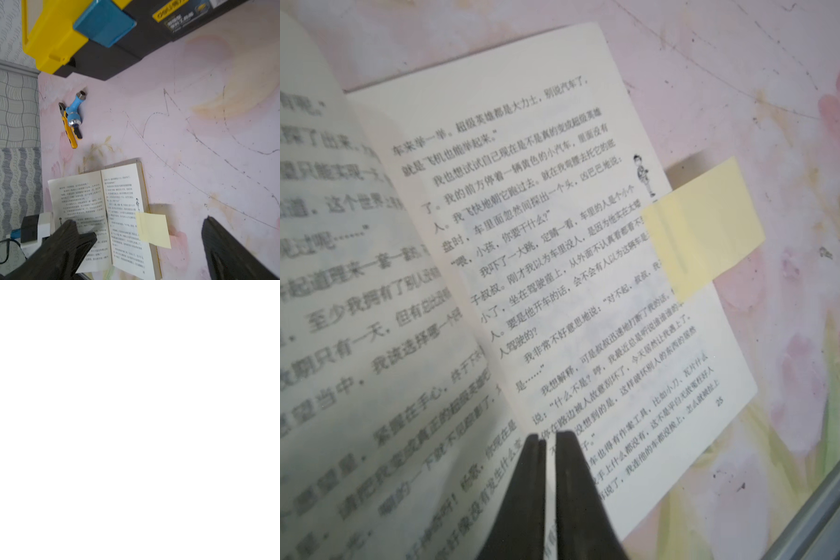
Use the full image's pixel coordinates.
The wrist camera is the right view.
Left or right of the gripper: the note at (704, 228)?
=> Right.
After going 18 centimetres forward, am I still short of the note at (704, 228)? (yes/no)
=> No.
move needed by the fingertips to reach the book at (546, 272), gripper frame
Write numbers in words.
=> Zero centimetres to the left, three centimetres up and six centimetres forward.
